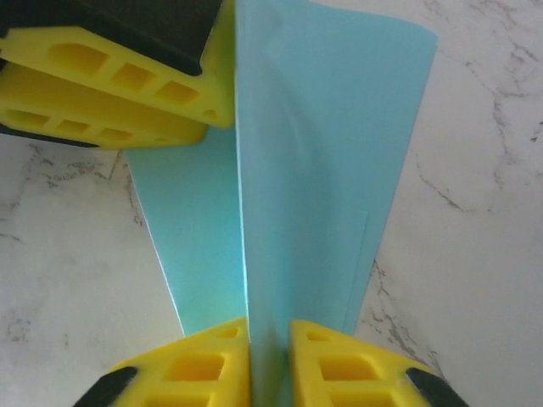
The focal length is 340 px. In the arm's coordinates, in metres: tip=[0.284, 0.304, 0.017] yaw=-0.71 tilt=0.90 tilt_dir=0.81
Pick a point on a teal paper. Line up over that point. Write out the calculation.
Teal paper: at (185, 184)
Going straight down, the gripper lands at: (273, 335)
Offset right in the picture ≈ -0.030 m
Offset up in the picture ≈ 0.048 m
Picture right, in the arm's axes = (cos(yaw), sin(yaw)) = (cos(-0.71), sin(-0.71)) = (0.758, -0.652)
Picture up, in the arm's axes = (-sin(yaw), cos(yaw)) = (0.652, 0.758)
Move = offset right * picture right + offset up * picture up = -0.030 * (0.758, -0.652) + 0.048 * (0.652, 0.758) = (0.009, 0.056) m
Target = tip + move = (0.284, 0.304) + (0.009, 0.056) = (0.293, 0.360) m
Length of the move = sqrt(0.009^2 + 0.056^2) = 0.057 m
Lined up before moving (within 0.02 m)? 0.057 >= 0.02, so no
